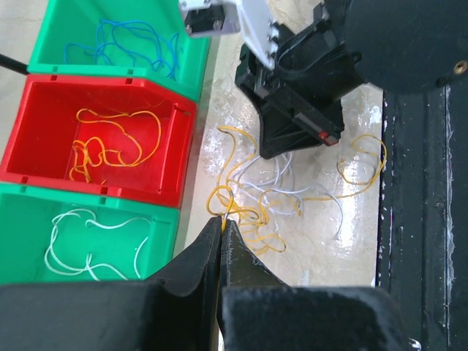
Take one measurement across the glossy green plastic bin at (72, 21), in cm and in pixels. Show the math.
Actual size ≈ 18.5 cm
Edge pixels: (42, 25), (207, 54)
Size in the image = √((207 - 42)² + (54 - 25)²) = 168 px
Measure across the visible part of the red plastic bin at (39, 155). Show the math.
Actual size ≈ 18.1 cm
Edge pixels: (16, 121), (188, 148)
Size in the image = √((188 - 16)² + (148 - 121)²) = 174 px
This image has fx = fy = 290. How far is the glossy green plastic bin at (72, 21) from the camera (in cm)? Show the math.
Distance from the camera = focal length · actual size / size in the image = 290 · 18.5 / 168 = 31.9 cm
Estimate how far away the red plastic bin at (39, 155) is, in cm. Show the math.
Distance from the camera = focal length · actual size / size in the image = 290 · 18.1 / 174 = 30.2 cm
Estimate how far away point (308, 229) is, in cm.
30.5
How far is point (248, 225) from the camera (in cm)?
31.6
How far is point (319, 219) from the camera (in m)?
0.306
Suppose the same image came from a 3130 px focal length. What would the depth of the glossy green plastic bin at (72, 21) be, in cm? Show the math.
Distance from the camera = focal length · actual size / size in the image = 3130 · 18.5 / 168 = 344.7 cm
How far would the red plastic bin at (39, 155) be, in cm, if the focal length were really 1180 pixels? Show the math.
Distance from the camera = focal length · actual size / size in the image = 1180 · 18.1 / 174 = 122.7 cm
